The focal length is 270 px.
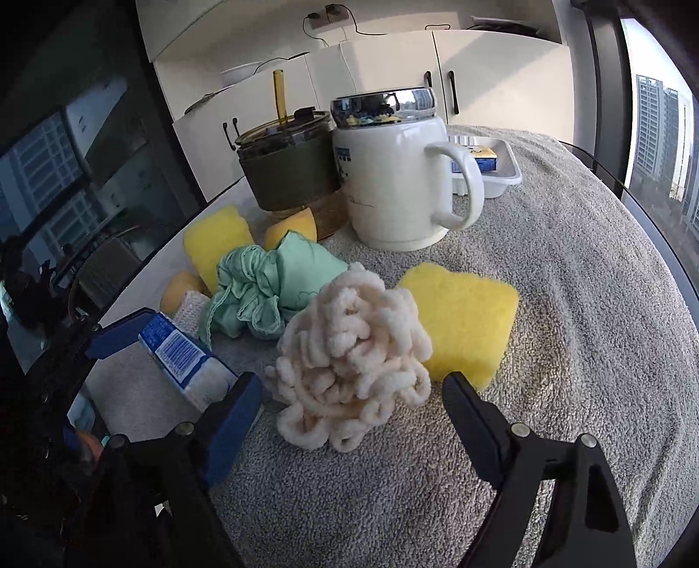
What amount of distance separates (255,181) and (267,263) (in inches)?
3.97

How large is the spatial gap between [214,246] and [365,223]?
0.115 metres

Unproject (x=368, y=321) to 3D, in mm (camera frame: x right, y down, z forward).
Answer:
(6, 6, 94)

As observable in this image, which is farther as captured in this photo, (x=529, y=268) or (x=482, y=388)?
(x=529, y=268)

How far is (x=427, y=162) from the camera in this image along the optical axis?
0.149m

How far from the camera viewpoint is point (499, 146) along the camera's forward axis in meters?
0.293

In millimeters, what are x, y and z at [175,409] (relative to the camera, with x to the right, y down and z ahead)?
(-118, 71, 142)

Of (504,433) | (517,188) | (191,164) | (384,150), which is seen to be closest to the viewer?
(504,433)

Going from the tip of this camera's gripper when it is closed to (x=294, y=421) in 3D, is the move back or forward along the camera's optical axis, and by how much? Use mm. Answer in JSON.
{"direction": "back", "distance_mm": 26}

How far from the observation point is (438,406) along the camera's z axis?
11.5cm

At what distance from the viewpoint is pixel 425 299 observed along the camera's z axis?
13.0cm

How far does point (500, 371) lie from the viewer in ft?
0.386

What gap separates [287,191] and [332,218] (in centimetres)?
4.8

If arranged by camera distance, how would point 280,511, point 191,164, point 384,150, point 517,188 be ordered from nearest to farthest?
point 280,511
point 384,150
point 517,188
point 191,164

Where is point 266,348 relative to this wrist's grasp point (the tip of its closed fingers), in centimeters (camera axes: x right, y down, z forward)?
(-5.4, -0.8, 3.4)

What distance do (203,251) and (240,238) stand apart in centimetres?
3.0

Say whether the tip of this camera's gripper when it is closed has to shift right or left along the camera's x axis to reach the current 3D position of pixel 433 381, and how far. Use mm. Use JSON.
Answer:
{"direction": "right", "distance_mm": 40}

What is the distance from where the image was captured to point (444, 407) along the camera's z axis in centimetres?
10.4

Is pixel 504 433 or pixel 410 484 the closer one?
pixel 504 433

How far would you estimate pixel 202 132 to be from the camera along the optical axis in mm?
834

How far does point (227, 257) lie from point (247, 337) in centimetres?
5.6

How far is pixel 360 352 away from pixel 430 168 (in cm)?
12.9

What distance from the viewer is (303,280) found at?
0.449 feet

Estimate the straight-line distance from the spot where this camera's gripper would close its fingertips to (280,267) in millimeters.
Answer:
66

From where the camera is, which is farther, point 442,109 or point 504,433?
point 442,109

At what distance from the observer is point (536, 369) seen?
112 millimetres

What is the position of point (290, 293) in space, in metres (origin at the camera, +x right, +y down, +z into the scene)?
(-0.031, -0.005, 0.136)
